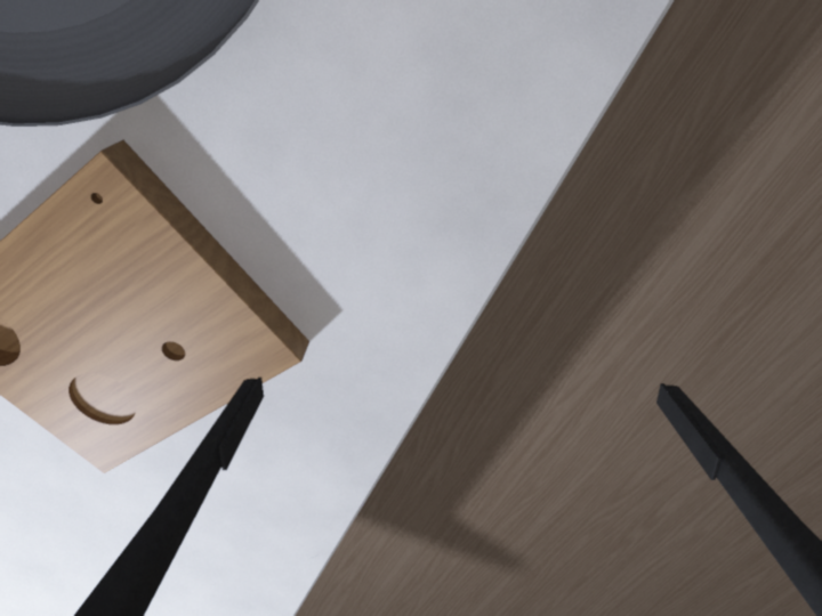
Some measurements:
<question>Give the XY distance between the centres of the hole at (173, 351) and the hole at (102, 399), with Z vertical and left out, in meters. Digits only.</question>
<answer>0.054</answer>
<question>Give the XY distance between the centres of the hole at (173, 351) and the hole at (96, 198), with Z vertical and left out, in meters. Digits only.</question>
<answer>0.074</answer>
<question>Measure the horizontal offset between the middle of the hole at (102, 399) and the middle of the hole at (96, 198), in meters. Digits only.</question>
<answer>0.109</answer>
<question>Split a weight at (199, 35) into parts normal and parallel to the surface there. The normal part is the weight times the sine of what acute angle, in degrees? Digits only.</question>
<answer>64</answer>
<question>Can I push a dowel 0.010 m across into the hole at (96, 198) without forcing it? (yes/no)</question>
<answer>No.</answer>
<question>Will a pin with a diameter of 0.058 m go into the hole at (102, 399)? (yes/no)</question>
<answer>No.</answer>
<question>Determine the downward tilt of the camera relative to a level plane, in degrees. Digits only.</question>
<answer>59</answer>
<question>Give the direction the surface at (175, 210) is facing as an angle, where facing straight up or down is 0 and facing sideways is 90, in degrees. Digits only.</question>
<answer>90</answer>
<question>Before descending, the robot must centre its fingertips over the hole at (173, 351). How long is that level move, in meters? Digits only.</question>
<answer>0.139</answer>
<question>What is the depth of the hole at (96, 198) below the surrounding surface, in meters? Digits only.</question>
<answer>0.004</answer>
